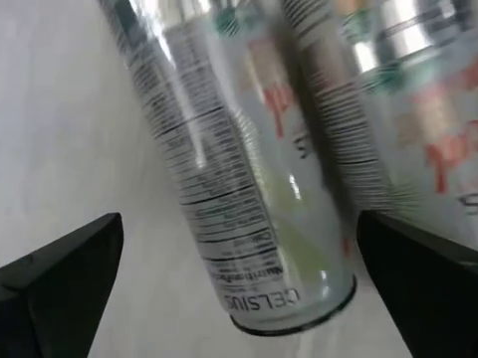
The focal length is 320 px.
What lateral offset do the fingertips have to make up to be aligned with the can @ column 433, row 169? Reply in plain English.
=> Measured left/right from the fingertips, the can @ column 433, row 169 sits 5.6 cm to the right.
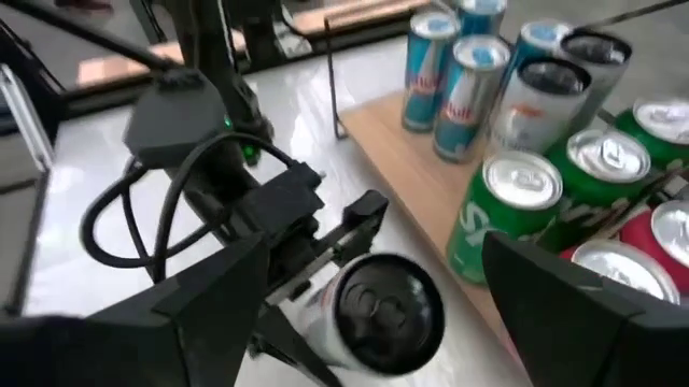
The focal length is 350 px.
What lateral offset do the fingertips have to make up to be aligned with the blue can @ column 434, row 30? Reply in plain English.
=> Measured left/right from the fingertips, the blue can @ column 434, row 30 sits 8.4 cm to the right.
